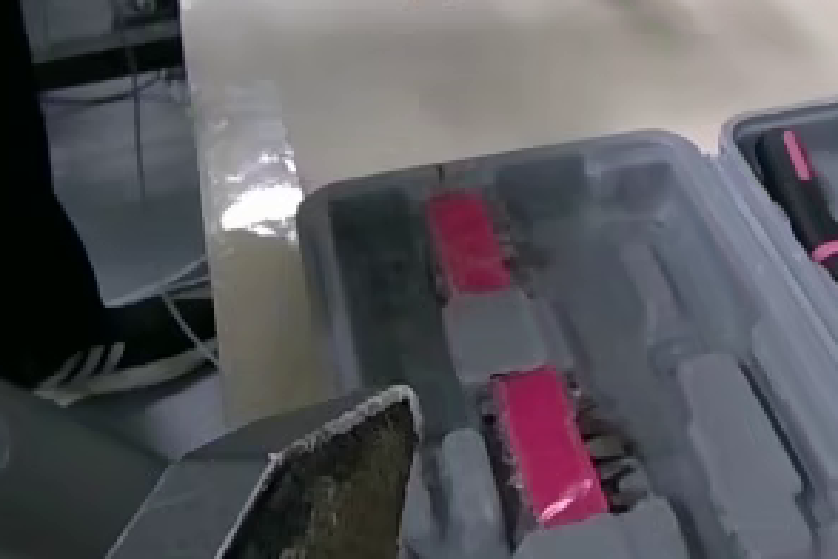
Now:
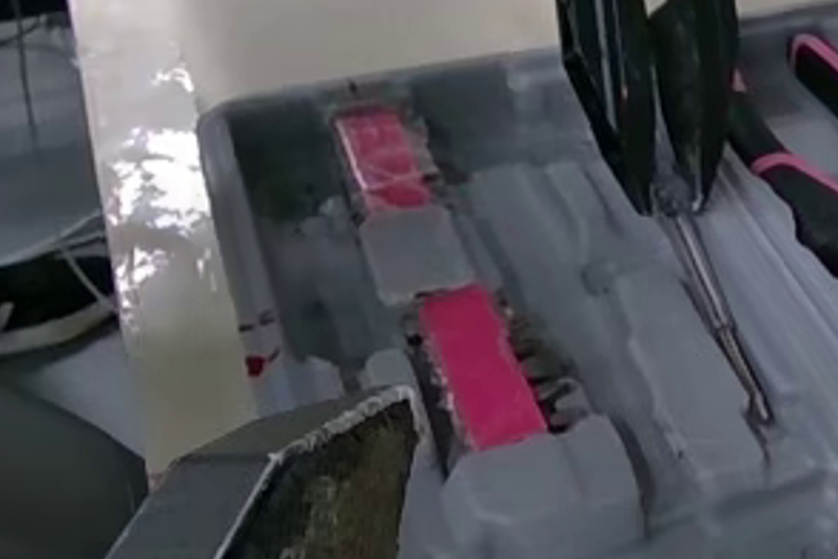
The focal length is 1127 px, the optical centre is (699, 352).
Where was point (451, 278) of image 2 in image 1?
[526, 359]
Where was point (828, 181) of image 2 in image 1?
out of view
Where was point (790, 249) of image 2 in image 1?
out of view
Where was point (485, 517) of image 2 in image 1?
out of view
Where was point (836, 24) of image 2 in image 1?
out of view
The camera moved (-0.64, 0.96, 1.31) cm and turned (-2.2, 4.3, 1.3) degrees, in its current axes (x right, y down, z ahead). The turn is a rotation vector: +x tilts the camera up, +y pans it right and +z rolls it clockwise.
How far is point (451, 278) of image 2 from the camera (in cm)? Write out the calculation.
Match in image 1: (526, 359)
Lens distortion: small
With the camera's turn undone = (526, 359) rotated by (2.2, -4.3, -1.3) degrees = (438, 320)
Parallax in y = 320 - 278 = 42 px
Pixels from centre = 320 - 352 = -32 px
Depth = (focal length * move down - pixels from centre * move ahead) / parallax = (1127 * 0.96 - (-32) * 1.31) / 42 = (1081.92 - (-41.92)) / 42 = 1123.84 / 42 = 26.8 cm
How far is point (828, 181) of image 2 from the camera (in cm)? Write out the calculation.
Match in image 1: out of view, so can't triangulate
Depth by eye: about 29.6 cm
